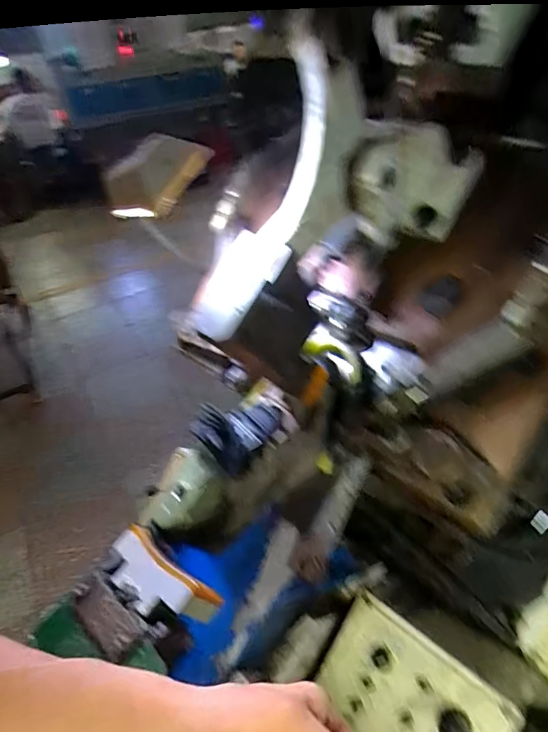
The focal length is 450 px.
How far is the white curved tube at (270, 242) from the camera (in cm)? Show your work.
Opposite edges: (323, 53), (213, 339)
Physical size ≈ 29.4 cm
Size in pixels = √((323 - 213)² + (339 - 53)²) = 306 px
Depth = focal length × physical size / size in pixels = 450 × 29.4 / 306 = 43.2 cm
